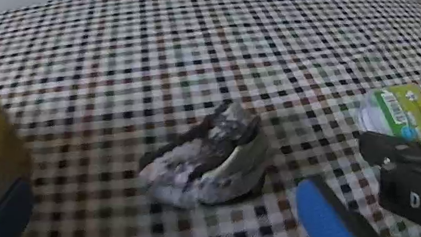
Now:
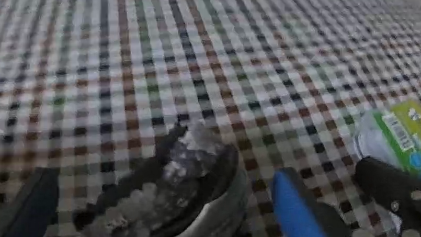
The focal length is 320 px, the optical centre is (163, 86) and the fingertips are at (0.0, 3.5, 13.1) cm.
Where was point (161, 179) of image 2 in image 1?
[206, 137]
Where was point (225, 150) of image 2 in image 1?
[252, 123]
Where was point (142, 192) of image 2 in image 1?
[191, 144]
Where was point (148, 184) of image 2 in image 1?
[196, 139]
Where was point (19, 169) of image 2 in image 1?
[78, 143]
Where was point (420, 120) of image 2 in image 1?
[415, 100]
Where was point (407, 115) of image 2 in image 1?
[405, 96]
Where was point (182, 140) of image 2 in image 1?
[223, 113]
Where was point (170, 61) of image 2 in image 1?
[198, 64]
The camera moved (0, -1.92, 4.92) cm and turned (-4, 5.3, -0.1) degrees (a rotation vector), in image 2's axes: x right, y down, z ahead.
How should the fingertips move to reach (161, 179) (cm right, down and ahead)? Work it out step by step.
Match in image 1: (206, 137)
Lens distortion: small
With the camera's turn undone = (206, 137) rotated by (4, -5.3, 0.1) degrees = (176, 114)
Parallax in y = 114 - 179 = -65 px
Pixels from centre = 114 - 86 = 28 px
Depth = (focal length * move down - pixels from centre * move ahead) / parallax = (320 * (-1.92) - 28 * 4.92) / (-65) = (-614.4 - 137.76) / (-65) = -752.16 / (-65) = 11.6 cm
Right of the camera = (x - centre x) * depth / focal length = (161 - 163) * 11.6 / 320 = -0.1 cm
Down from the camera = (y - centre y) * depth / focal length = (179 - 86) * 11.6 / 320 = 3.4 cm
Offset = (right, down, depth) - fingertips = (-0.1, 3.4, 11.6) - (0.0, 3.5, 13.1) = (-0.1, -0.1, -1.5) cm
Between the fingers? yes
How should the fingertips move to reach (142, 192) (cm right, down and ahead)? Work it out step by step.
Match in image 1: (191, 144)
Lens distortion: small
With the camera's turn undone = (191, 144) rotated by (4, -5.3, 0.1) degrees = (161, 121)
Parallax in y = 121 - 192 = -71 px
Pixels from centre = 121 - 86 = 35 px
Depth = (focal length * move down - pixels from centre * move ahead) / parallax = (320 * (-1.92) - 35 * 4.92) / (-71) = (-614.4 - 172.2) / (-71) = -786.6 / (-71) = 11.1 cm
Right of the camera = (x - centre x) * depth / focal length = (142 - 163) * 11.1 / 320 = -0.7 cm
Down from the camera = (y - centre y) * depth / focal length = (192 - 86) * 11.1 / 320 = 3.7 cm
Offset = (right, down, depth) - fingertips = (-0.7, 3.7, 11.1) - (0.0, 3.5, 13.1) = (-0.7, 0.2, -2.0) cm
Between the fingers? yes
